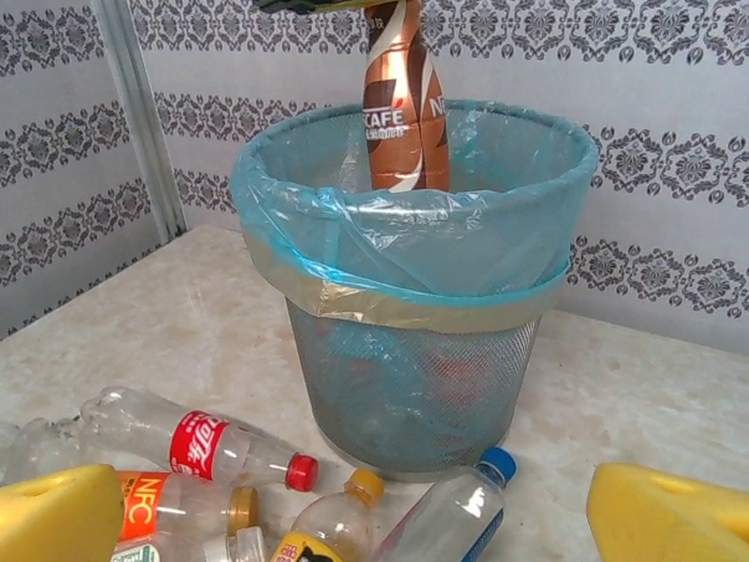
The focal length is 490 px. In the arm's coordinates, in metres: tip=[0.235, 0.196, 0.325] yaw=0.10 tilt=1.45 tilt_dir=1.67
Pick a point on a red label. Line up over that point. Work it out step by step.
Red label: at (195, 438)
Where the gripper would land: below the picture
Offset right in the picture ~ -0.152 m
Offset up in the picture ~ 0.237 m
Picture right, in the arm's axes = (cos(yaw), sin(yaw)) = (cos(0.10), sin(0.10)) = (0.995, 0.100)
Picture up, in the arm's axes = (-sin(yaw), cos(yaw)) = (-0.100, 0.995)
Move = offset right * picture right + offset up * picture up = -0.152 * (0.995, 0.100) + 0.237 * (-0.100, 0.995) = (-0.175, 0.221) m
Goal = tip + move = (0.235, 0.196) + (-0.175, 0.221) = (0.060, 0.417) m
Length of the move = sqrt((-0.175)**2 + 0.221**2) = 0.282 m
Lined up to begin with (within 0.02 m)? 0.282 >= 0.02, so no
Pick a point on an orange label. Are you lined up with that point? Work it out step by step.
Orange label: at (143, 488)
Where the gripper would land: below the picture
Offset right in the picture ~ -0.183 m
Offset up in the picture ~ 0.189 m
Picture right, in the arm's axes = (cos(yaw), sin(yaw)) = (cos(0.10), sin(0.10)) = (0.995, 0.100)
Picture up, in the arm's axes = (-sin(yaw), cos(yaw)) = (-0.100, 0.995)
Move = offset right * picture right + offset up * picture up = -0.183 * (0.995, 0.100) + 0.189 * (-0.100, 0.995) = (-0.201, 0.170) m
Goal = tip + move = (0.235, 0.196) + (-0.201, 0.170) = (0.034, 0.366) m
Length of the move = sqrt((-0.201)**2 + 0.170**2) = 0.263 m
Lined up (within 0.02 m)? 0.263 >= 0.02, so no
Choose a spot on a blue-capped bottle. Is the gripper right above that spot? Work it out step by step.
Blue-capped bottle: at (432, 547)
Where the gripper would land: below the picture
Offset right in the picture ~ 0.044 m
Offset up in the picture ~ 0.147 m
Picture right, in the arm's axes = (cos(yaw), sin(yaw)) = (cos(0.10), sin(0.10)) = (0.995, 0.100)
Picture up, in the arm's axes = (-sin(yaw), cos(yaw)) = (-0.100, 0.995)
Move = offset right * picture right + offset up * picture up = 0.044 * (0.995, 0.100) + 0.147 * (-0.100, 0.995) = (0.029, 0.151) m
Goal = tip + move = (0.235, 0.196) + (0.029, 0.151) = (0.264, 0.347) m
Length of the move = sqrt(0.029**2 + 0.151**2) = 0.154 m
Lined up (within 0.02 m)? 0.154 >= 0.02, so no
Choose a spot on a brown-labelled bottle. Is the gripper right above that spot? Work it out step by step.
Brown-labelled bottle: at (403, 96)
Where the gripper would land: below the picture
Offset right in the picture ~ 0.037 m
Offset up in the picture ~ 0.287 m
Picture right, in the arm's axes = (cos(yaw), sin(yaw)) = (cos(0.10), sin(0.10)) = (0.995, 0.100)
Picture up, in the arm's axes = (-sin(yaw), cos(yaw)) = (-0.100, 0.995)
Move = offset right * picture right + offset up * picture up = 0.037 * (0.995, 0.100) + 0.287 * (-0.100, 0.995) = (0.008, 0.289) m
Goal = tip + move = (0.235, 0.196) + (0.008, 0.289) = (0.243, 0.485) m
Length of the move = sqrt(0.008**2 + 0.289**2) = 0.289 m
Lined up (within 0.02 m)? 0.289 >= 0.02, so no
